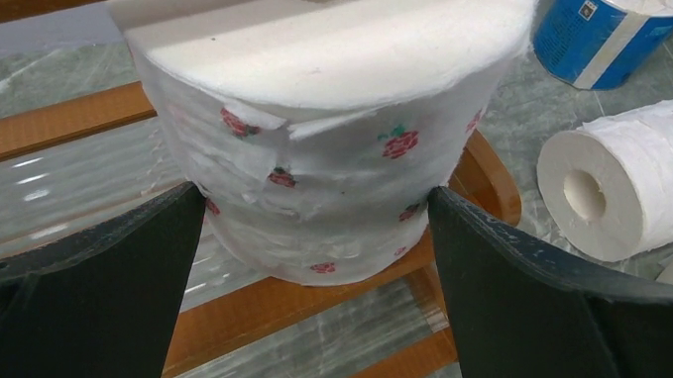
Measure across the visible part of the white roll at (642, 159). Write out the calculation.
Real size: about 9.5 cm
Endpoints: (626, 113), (672, 240)
Apparent size = sqrt((672 - 626)^2 + (240 - 113)^2) = 135 px
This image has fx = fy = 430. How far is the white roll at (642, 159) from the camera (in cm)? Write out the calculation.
Depth = focal length * real size / apparent size = 430 * 9.5 / 135 = 30.3 cm
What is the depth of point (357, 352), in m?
0.30
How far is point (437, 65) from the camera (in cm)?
8.7
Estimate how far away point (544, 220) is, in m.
0.37
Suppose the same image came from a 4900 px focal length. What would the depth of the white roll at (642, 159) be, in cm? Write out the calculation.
Depth = focal length * real size / apparent size = 4900 * 9.5 / 135 = 344.8 cm
